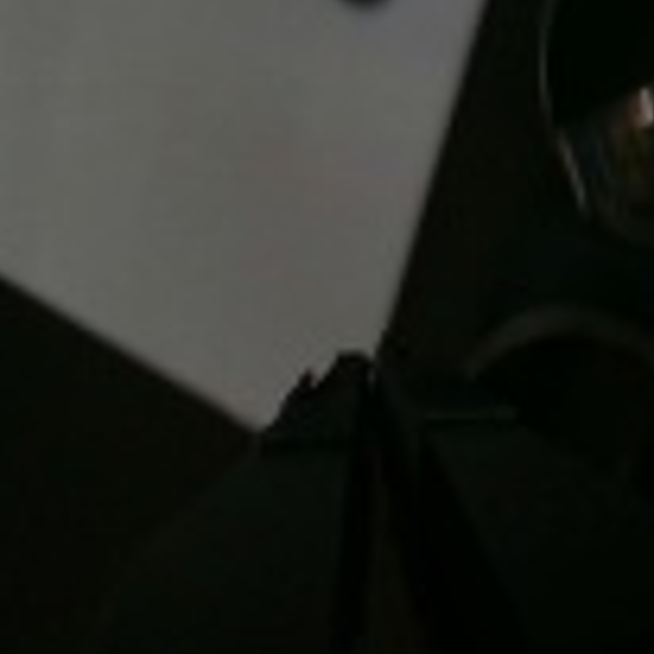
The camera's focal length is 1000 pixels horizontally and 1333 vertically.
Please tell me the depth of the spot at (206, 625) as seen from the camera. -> Close to 0.081 meters.
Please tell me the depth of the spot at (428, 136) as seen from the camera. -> Close to 0.262 meters.
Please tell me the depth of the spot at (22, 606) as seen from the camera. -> Close to 0.336 meters.
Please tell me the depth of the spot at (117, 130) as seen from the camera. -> Close to 0.287 meters.
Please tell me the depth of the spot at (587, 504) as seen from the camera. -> Close to 0.095 meters.
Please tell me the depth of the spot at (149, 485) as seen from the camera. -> Close to 0.313 meters.
